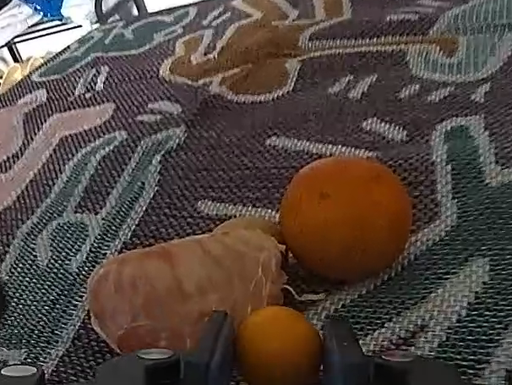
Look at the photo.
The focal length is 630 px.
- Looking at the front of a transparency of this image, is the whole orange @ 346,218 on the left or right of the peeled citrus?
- right
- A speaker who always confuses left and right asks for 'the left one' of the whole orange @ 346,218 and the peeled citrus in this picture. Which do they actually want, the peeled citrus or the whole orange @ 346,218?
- the whole orange
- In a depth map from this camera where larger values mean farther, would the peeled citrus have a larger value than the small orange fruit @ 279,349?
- yes
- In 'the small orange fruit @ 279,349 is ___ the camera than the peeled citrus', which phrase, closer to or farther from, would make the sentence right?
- closer to
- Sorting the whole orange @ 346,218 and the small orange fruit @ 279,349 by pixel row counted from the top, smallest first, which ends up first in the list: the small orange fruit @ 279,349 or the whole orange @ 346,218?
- the whole orange
